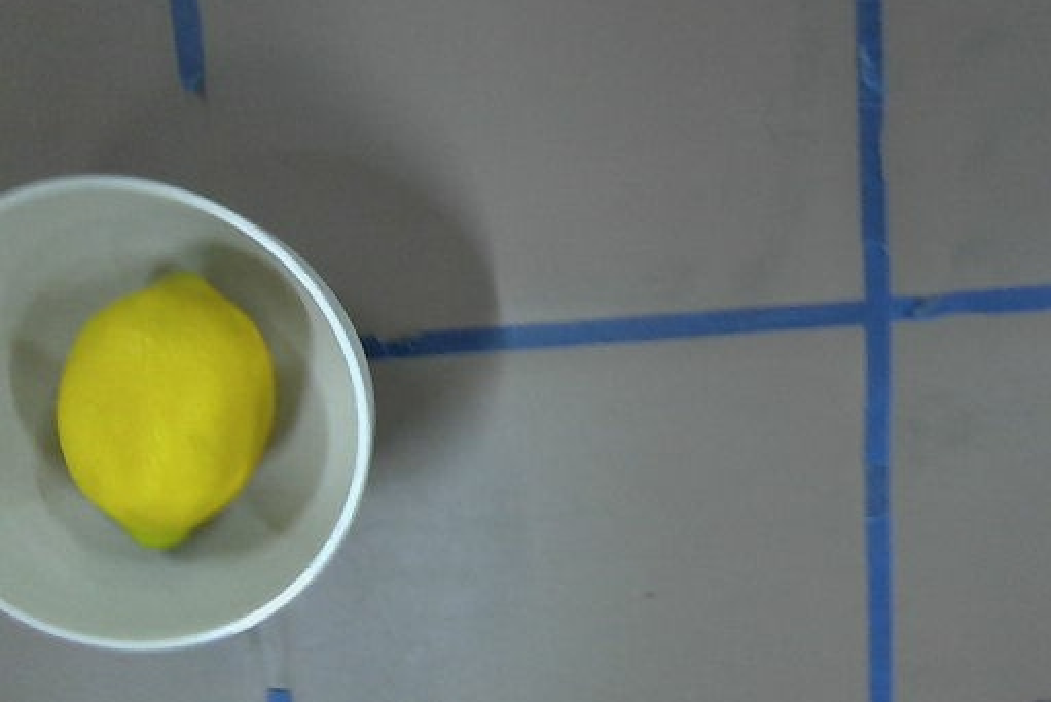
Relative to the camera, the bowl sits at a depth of 32.0 cm.
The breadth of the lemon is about 7.0 cm.
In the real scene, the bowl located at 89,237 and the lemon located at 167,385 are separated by 6.2 cm, point to point.
